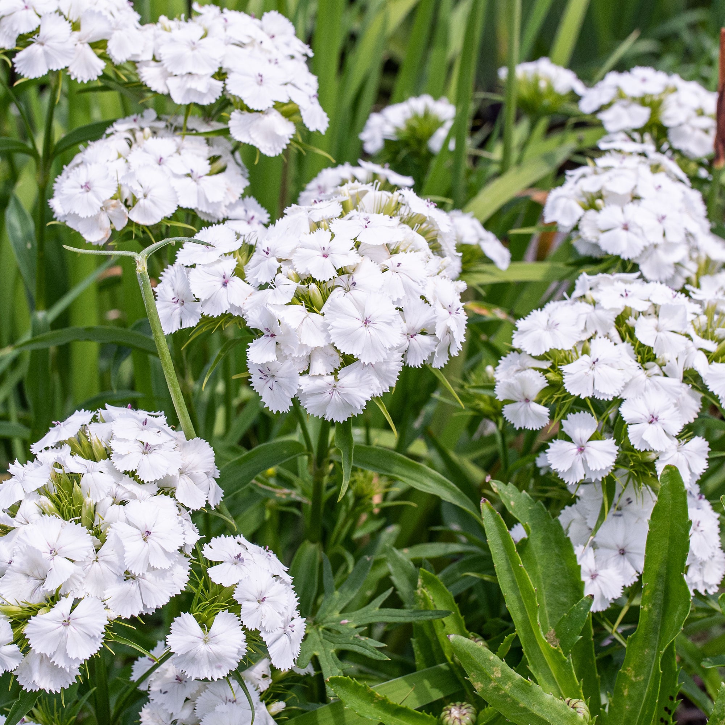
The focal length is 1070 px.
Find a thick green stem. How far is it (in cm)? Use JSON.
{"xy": [164, 348], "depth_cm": 30.7}
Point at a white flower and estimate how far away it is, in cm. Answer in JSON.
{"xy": [206, 645], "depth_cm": 29.1}
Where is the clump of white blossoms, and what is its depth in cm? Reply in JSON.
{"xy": [336, 295], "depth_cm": 31.5}
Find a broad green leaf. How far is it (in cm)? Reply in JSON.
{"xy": [527, 610], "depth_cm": 32.8}
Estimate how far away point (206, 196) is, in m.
0.368
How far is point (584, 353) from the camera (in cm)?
35.7
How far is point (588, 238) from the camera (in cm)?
41.6
